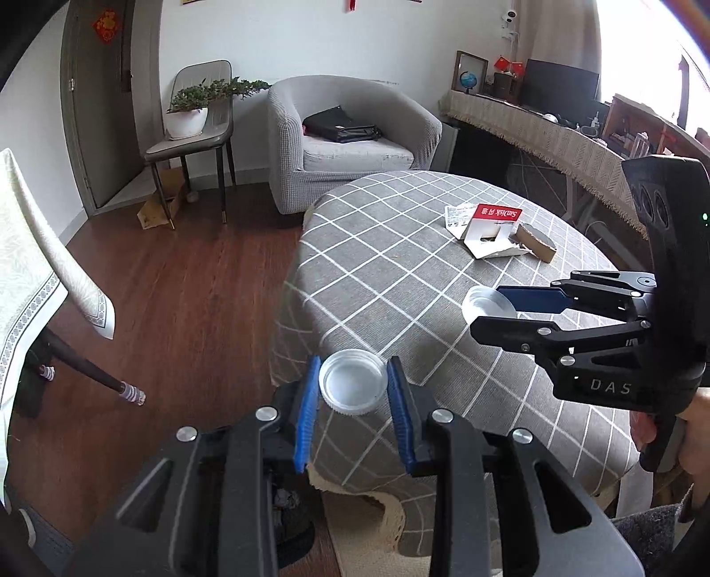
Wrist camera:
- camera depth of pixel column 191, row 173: 1.368 m
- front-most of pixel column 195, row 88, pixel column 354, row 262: pixel column 354, row 262
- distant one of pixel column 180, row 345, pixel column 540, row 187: pixel column 540, row 187
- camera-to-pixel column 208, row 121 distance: 1.065 m
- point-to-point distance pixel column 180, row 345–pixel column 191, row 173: 1.215 m
